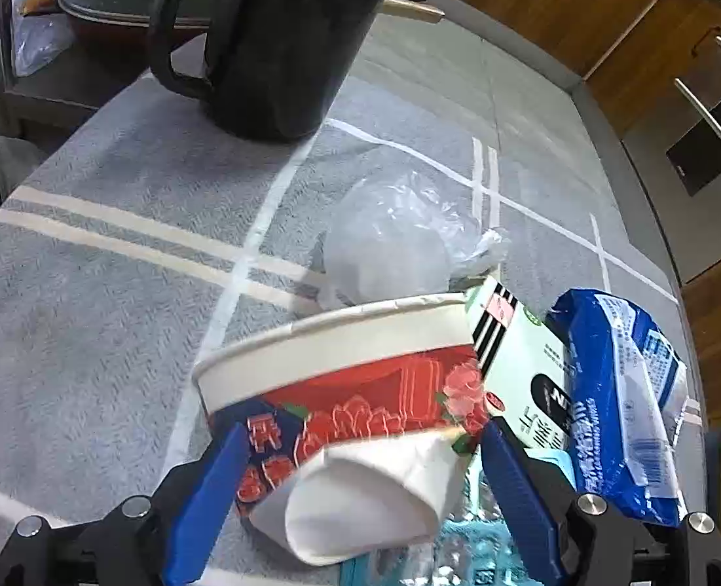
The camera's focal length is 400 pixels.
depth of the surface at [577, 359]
176 millimeters
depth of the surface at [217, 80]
175 millimeters
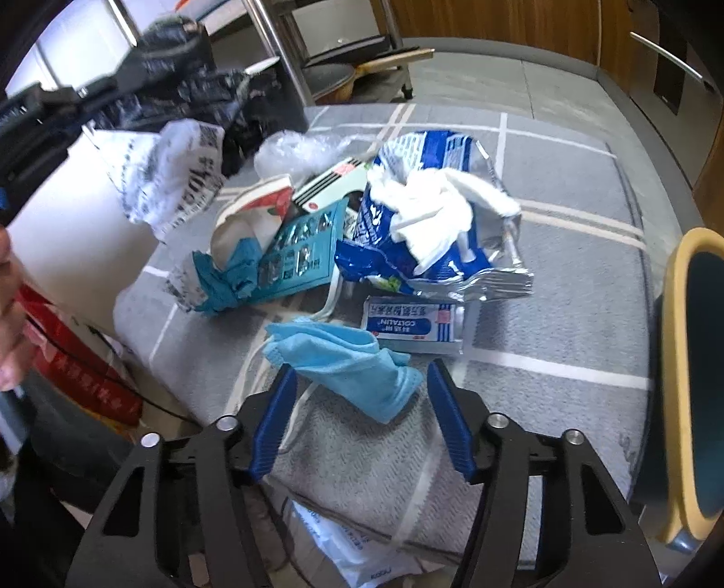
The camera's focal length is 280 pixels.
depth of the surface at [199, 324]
204 millimeters
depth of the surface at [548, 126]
220 millimeters
